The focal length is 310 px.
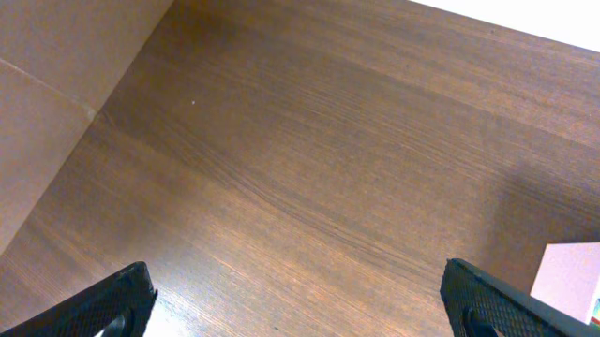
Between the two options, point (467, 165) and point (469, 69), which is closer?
point (467, 165)

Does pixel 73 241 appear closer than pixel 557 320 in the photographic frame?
No

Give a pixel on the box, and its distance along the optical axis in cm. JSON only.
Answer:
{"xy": [570, 274], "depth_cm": 31.6}

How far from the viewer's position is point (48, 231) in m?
0.52

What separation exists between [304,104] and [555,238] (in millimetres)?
396

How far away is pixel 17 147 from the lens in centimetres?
47.8

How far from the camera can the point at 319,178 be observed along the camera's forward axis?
0.46 meters

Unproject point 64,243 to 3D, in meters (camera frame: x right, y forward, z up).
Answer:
(-0.401, 0.508, -0.126)

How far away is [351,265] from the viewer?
0.42 meters

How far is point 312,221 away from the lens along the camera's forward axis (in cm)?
44.8

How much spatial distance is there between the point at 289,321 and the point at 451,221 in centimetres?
26.1

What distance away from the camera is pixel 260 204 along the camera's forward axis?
18.45 inches

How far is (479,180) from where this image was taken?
425 millimetres

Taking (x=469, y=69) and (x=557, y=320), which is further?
(x=469, y=69)

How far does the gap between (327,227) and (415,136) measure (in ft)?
0.63

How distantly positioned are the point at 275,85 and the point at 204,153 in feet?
0.54

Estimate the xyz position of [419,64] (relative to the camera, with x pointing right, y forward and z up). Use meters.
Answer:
(0.190, 0.489, 0.170)

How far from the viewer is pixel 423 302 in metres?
0.39
